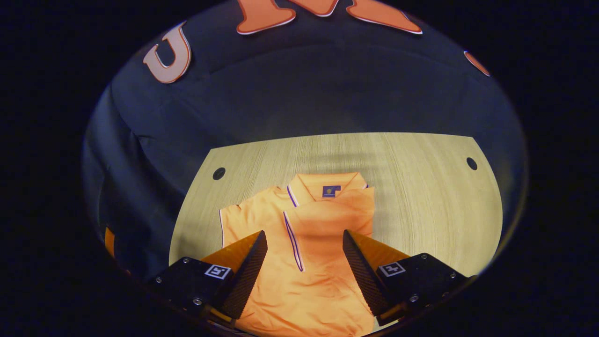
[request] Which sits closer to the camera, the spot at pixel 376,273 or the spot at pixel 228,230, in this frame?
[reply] The spot at pixel 376,273.
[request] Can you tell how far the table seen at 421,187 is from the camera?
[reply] 277 millimetres.
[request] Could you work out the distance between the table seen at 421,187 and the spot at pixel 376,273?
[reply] 328 millimetres.
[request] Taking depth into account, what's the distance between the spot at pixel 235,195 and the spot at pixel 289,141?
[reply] 253 millimetres.
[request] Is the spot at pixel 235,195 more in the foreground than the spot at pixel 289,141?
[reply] Yes.
